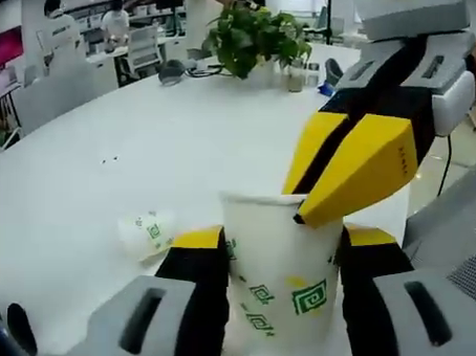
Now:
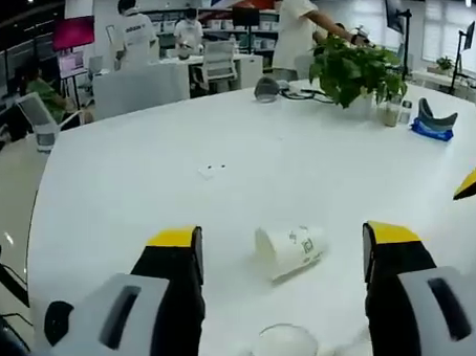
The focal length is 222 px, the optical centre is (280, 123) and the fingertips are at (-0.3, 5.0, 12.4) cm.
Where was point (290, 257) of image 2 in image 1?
[138, 243]
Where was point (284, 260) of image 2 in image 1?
[132, 247]
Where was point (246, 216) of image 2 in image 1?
[128, 203]
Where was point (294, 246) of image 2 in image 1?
[141, 232]
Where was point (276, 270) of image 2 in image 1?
[131, 255]
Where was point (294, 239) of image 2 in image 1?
[140, 225]
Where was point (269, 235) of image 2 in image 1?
[119, 224]
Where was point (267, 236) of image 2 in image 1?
[118, 226]
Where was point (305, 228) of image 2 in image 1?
[153, 213]
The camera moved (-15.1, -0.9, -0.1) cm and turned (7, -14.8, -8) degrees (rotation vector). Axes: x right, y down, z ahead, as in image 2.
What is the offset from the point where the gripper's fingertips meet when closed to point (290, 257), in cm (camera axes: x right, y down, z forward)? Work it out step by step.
Same point in image 1: (138, 243)
Lens distortion: too large to triangulate
Depth by eye ≈ 23.2 cm
Right of the camera ≈ 1.2 cm
Down from the camera ≈ 16.1 cm
Offset = (right, down, depth) - fingertips = (1.2, 16.1, 23.2) - (-0.3, 5.0, 12.4) = (1.5, 11.1, 10.8) cm
If I closed now, would that point be between the fingertips? no
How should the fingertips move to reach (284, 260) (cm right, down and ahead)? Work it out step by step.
Same point in image 1: (132, 247)
Lens distortion: too large to triangulate
Depth by eye ≈ 22.7 cm
Right of the camera ≈ 0.4 cm
Down from the camera ≈ 16.2 cm
Offset = (right, down, depth) - fingertips = (0.4, 16.2, 22.7) - (-0.3, 5.0, 12.4) = (0.7, 11.2, 10.3) cm
If I closed now, would that point be between the fingertips? no
